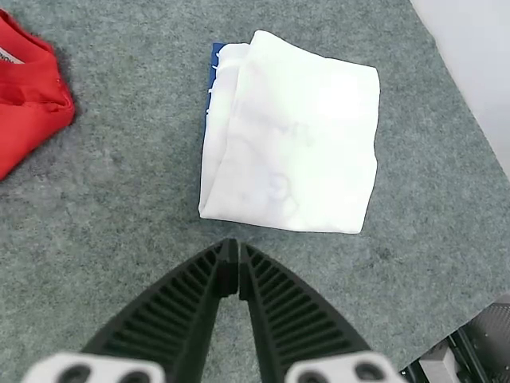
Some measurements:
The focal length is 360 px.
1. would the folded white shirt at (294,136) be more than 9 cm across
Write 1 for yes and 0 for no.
1
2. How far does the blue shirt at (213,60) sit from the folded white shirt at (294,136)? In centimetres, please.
11.7 cm
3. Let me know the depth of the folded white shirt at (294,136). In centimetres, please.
30.2 cm
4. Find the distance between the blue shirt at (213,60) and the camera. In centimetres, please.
34.7 cm
